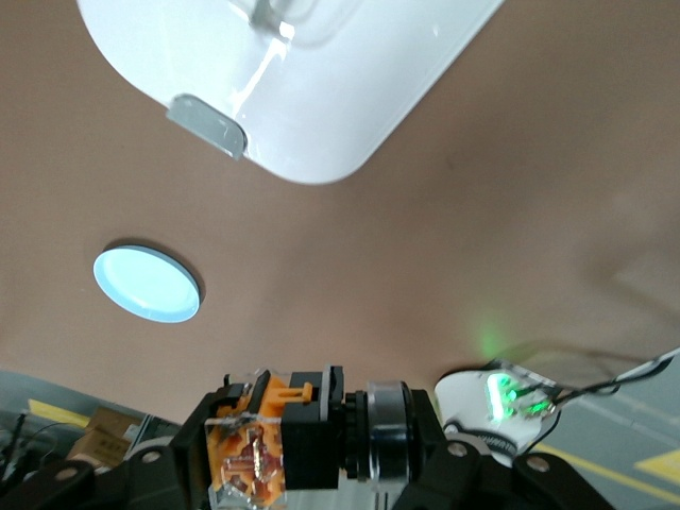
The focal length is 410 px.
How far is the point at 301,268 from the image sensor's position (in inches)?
26.00

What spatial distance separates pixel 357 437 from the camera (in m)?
0.13

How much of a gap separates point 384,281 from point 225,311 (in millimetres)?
314

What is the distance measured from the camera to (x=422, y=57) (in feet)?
0.92

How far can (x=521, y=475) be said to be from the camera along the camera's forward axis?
0.325ft

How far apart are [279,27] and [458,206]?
0.34 m

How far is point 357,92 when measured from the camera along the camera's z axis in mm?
303

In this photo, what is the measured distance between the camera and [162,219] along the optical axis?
0.63 m

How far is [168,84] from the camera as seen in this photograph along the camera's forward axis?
0.32 meters

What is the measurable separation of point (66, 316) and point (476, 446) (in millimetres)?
975

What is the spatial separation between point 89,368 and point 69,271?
38.3 cm

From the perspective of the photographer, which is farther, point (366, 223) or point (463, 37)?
point (366, 223)

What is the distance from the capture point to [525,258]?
0.58 meters

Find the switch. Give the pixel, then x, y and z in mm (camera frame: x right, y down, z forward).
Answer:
(278, 434), at (-19, 54, 125)

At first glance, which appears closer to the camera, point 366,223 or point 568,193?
point 568,193

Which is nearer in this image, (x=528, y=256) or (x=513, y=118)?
(x=513, y=118)

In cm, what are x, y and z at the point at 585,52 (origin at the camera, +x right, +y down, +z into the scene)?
(23.7, -19.8, 39.5)

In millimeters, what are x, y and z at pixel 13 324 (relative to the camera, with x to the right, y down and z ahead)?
(-742, 153, 918)
